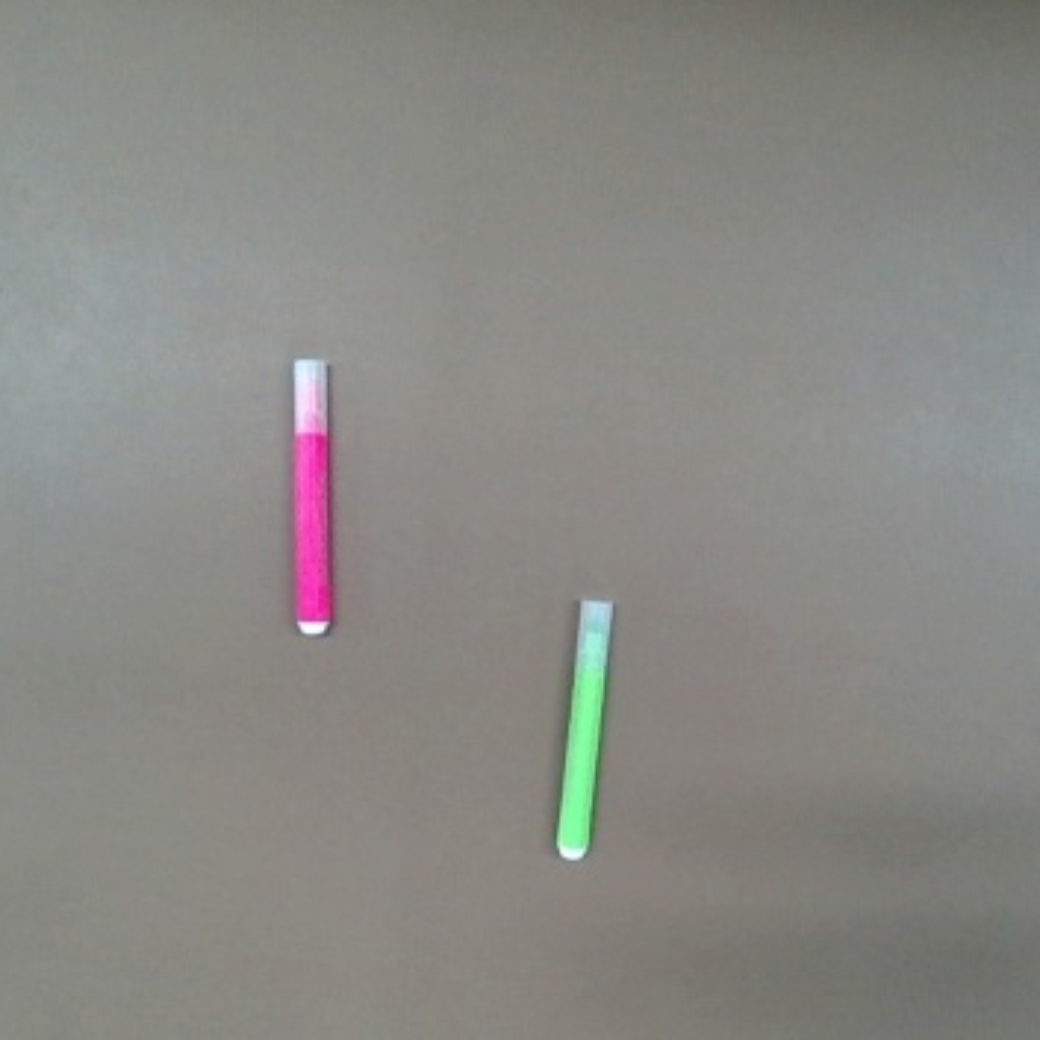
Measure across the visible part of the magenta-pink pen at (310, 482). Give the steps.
Actual size ≈ 13.3 cm
Edge pixels: (309, 360), (313, 634)
Apparent size = √((313 − 309)² + (634 − 360)²) = 274 px
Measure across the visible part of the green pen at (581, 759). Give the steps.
Actual size ≈ 13.3 cm
Edge pixels: (571, 859), (597, 601)
Apparent size = √((597 − 571)² + (859 − 601)²) = 259 px
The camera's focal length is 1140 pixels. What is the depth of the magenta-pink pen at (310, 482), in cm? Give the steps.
Distance from the camera = focal length × actual size / apparent size = 1140 × 13.3 / 274 = 55.3 cm
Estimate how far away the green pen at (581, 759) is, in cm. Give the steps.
Distance from the camera = focal length × actual size / apparent size = 1140 × 13.3 / 259 = 58.5 cm
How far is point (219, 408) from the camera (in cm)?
55.9
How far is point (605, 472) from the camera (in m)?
0.567
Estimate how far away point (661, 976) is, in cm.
60.3
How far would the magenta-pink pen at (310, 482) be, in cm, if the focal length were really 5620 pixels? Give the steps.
Distance from the camera = focal length × actual size / apparent size = 5620 × 13.3 / 274 = 272.8 cm
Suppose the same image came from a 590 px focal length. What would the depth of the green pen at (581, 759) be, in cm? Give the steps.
Distance from the camera = focal length × actual size / apparent size = 590 × 13.3 / 259 = 30.3 cm
